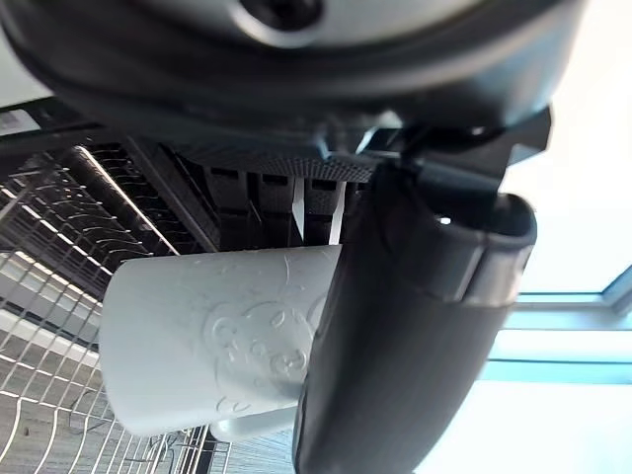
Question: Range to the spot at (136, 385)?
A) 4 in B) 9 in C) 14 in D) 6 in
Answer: A)

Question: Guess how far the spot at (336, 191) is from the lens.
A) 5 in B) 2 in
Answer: A)

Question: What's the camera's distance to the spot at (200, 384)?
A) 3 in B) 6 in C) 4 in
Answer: C)

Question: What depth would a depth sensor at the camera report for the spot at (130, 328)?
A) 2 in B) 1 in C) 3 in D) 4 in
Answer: D)

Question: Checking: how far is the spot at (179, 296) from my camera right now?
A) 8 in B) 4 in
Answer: B)

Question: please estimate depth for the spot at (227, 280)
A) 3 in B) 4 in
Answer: B)

